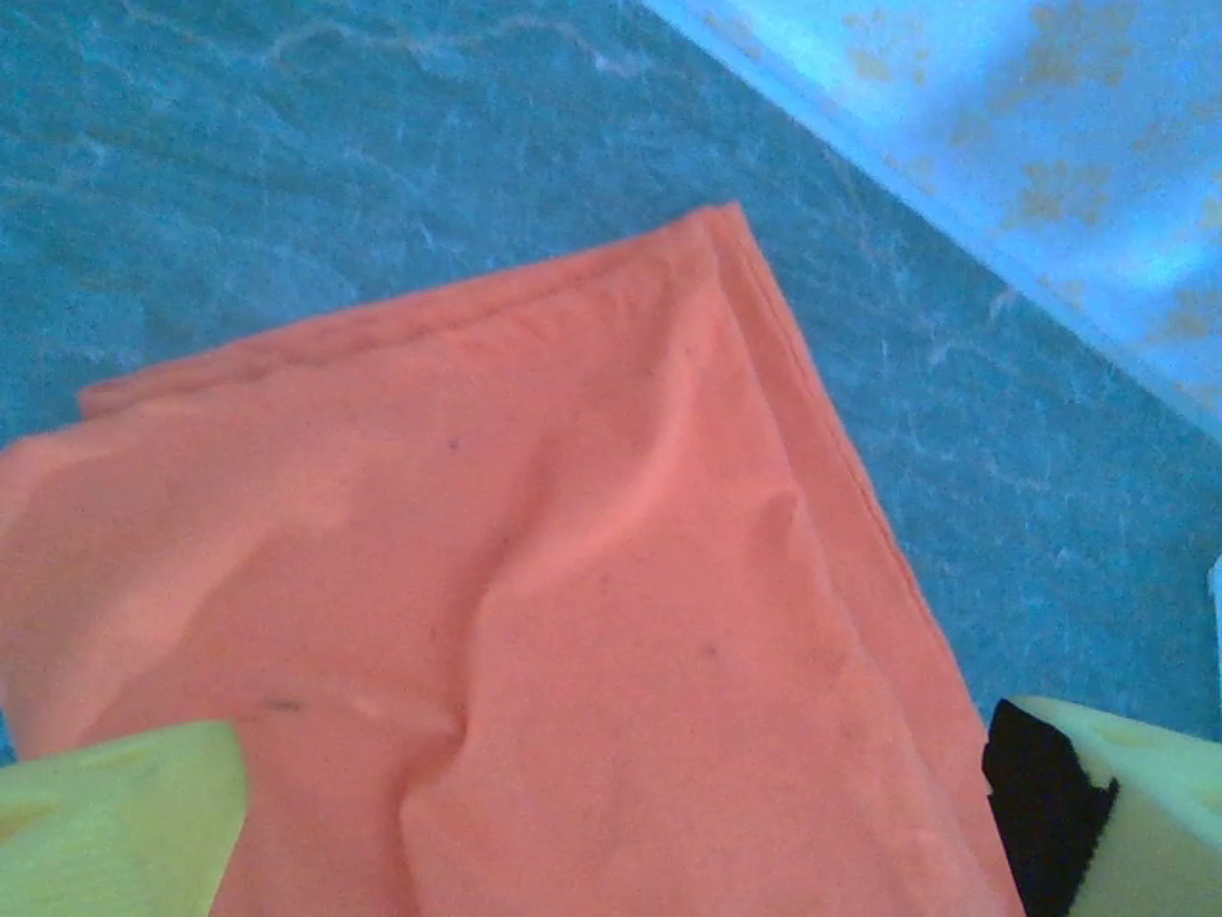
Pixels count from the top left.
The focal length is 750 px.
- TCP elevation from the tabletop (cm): 20
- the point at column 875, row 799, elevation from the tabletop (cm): 0
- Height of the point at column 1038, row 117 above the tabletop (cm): 6
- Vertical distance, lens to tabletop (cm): 29
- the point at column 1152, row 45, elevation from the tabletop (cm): 12
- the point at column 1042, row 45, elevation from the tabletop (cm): 9
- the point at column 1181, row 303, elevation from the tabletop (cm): 3
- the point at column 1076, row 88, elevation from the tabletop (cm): 9
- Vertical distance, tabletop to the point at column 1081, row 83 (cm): 9
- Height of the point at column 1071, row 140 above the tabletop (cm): 6
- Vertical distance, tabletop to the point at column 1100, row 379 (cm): 0
